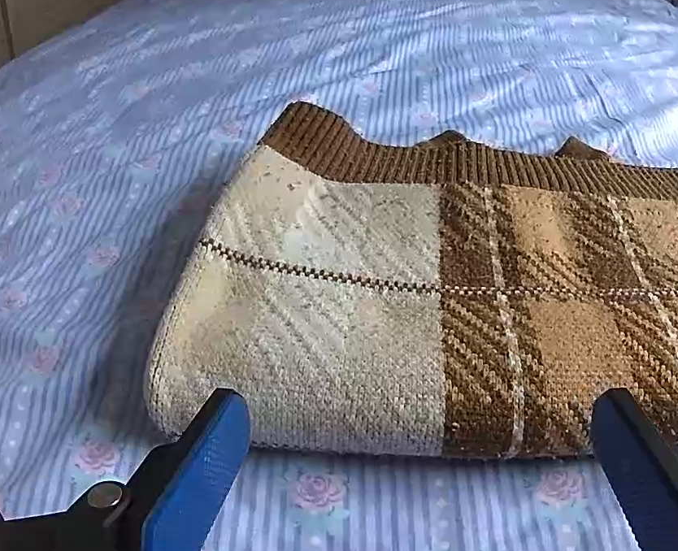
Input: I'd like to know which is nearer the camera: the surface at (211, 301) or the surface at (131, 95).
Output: surface at (211, 301)
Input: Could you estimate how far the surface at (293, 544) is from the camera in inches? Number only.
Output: 6.8
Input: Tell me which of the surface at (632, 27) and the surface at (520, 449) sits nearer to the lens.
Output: surface at (520, 449)
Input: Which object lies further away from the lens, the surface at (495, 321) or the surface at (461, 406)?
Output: surface at (495, 321)
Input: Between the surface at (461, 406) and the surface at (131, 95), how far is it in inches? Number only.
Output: 18.2
